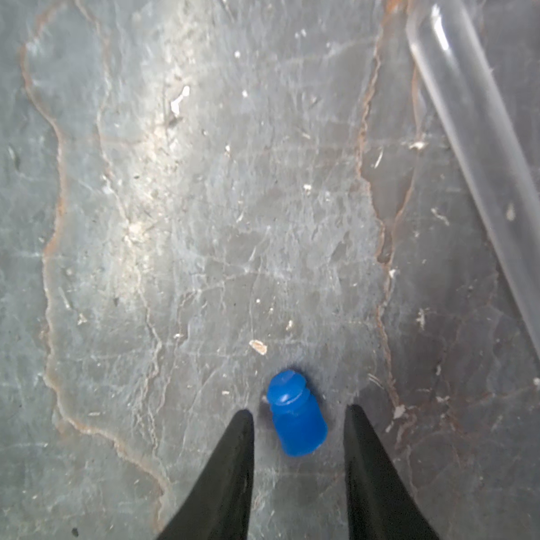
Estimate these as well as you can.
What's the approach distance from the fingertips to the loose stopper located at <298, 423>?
Roughly 0.5 cm.
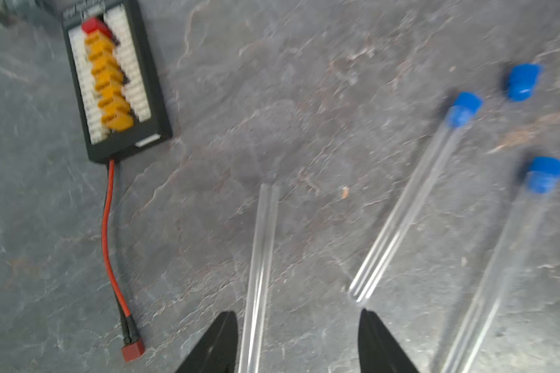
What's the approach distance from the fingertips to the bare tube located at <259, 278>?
Roughly 8.3 cm.
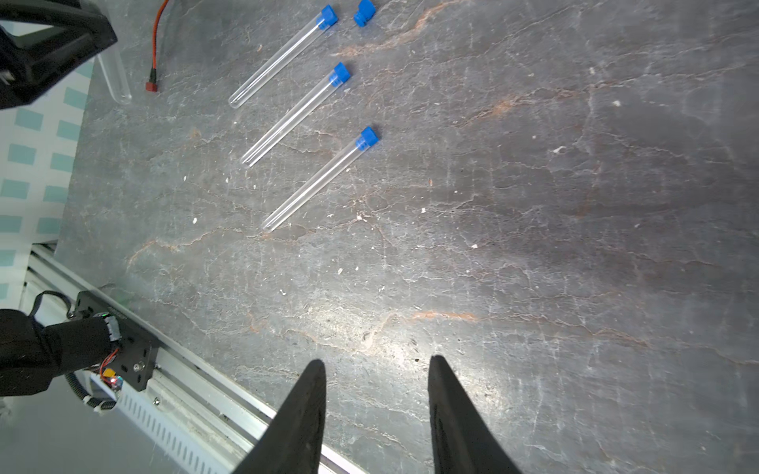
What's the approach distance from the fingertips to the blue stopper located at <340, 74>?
Roughly 24.9 cm.
